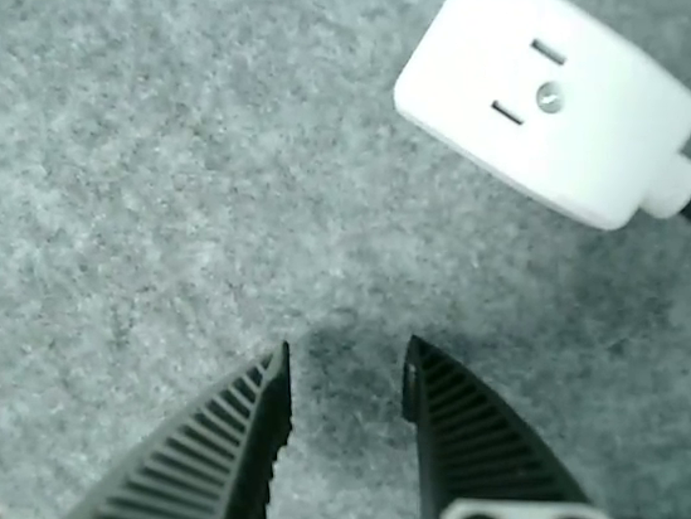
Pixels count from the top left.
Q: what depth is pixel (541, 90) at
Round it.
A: 0.10m
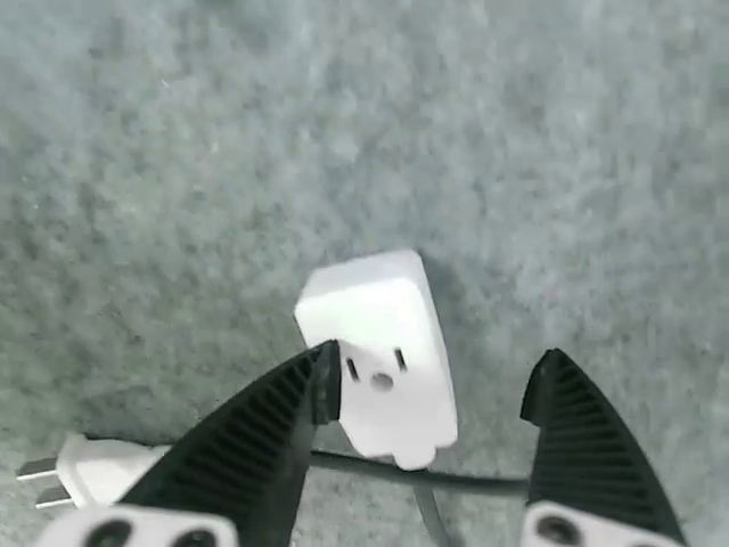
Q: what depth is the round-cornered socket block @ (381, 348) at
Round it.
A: 0.12m
